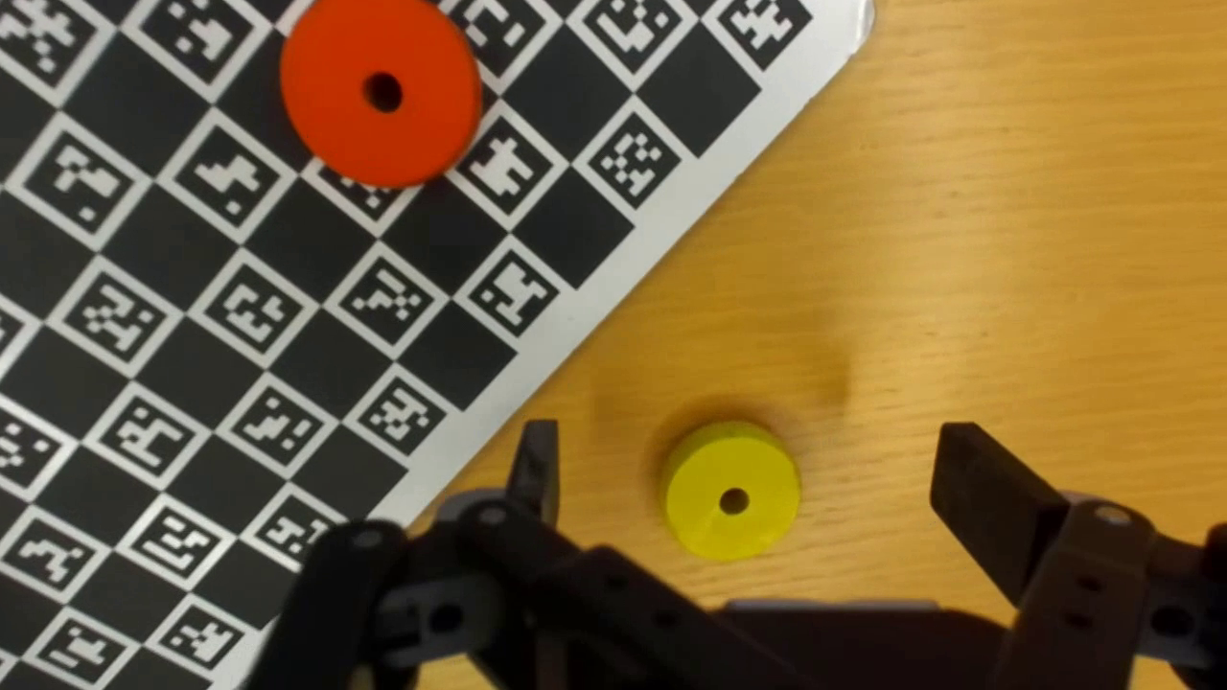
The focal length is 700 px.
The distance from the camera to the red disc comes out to 13.8 centimetres.
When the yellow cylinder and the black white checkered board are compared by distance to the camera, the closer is the black white checkered board.
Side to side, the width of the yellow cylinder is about 3.5 centimetres.
